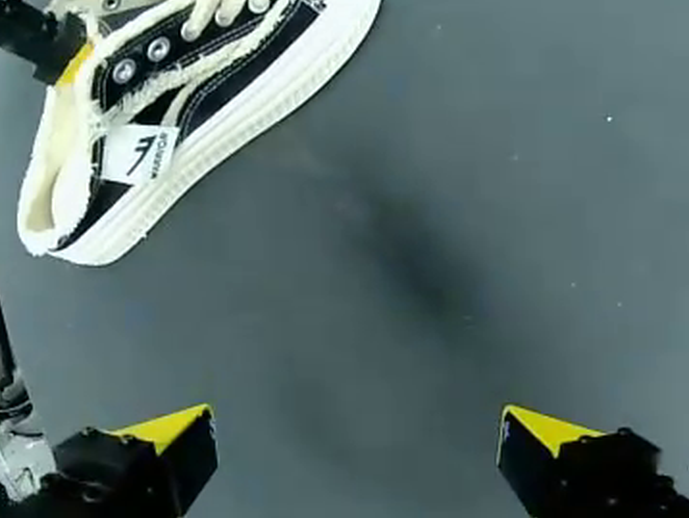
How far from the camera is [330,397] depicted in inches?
7.69

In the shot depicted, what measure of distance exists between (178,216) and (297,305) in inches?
3.47

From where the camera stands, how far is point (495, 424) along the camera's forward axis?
182 mm

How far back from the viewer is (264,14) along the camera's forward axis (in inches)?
6.58

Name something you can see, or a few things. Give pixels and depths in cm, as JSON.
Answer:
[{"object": "shoe", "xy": [201, 77], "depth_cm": 17.0}]

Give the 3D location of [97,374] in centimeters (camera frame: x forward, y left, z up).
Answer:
(21.7, 15.9, -7.4)

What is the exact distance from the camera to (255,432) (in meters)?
0.199

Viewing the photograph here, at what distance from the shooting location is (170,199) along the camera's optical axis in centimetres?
21.2

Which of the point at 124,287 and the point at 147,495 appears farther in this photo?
the point at 124,287

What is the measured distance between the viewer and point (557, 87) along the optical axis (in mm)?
196

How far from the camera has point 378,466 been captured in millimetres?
188

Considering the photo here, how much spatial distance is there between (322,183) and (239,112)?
0.188 ft

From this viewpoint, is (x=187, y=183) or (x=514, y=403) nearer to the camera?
(x=514, y=403)

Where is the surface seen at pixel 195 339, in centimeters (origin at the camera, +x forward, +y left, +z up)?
(20.9, 8.2, -4.4)

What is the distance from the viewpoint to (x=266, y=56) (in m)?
0.179

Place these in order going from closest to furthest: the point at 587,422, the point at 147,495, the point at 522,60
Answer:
1. the point at 147,495
2. the point at 587,422
3. the point at 522,60

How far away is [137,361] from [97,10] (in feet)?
0.648

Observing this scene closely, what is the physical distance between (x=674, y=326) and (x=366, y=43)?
24.5 cm
